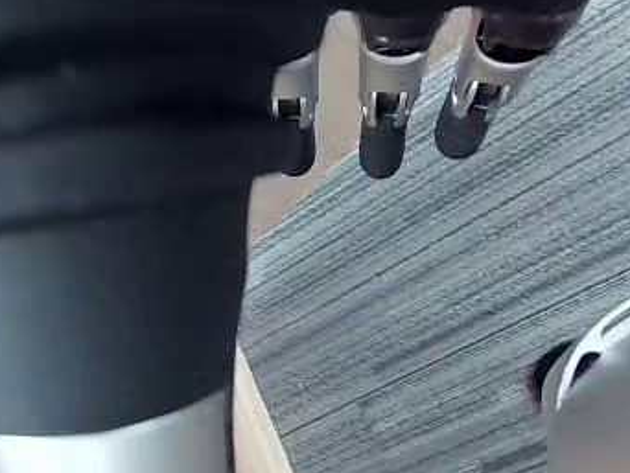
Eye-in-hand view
**Give me the direct distance from the surface at <358, 396> to the surface at <479, 230>. Reply in plain English.**
About 22.3 centimeters.

**Can you tell how far the surface at <481, 107> is from the camera? Reply in plain English.**
Roughly 15.5 centimeters from the viewpoint.

**Could you estimate how far the surface at <479, 230> is from the camera? Reply in plain English.**
Its depth is about 58.6 centimeters.

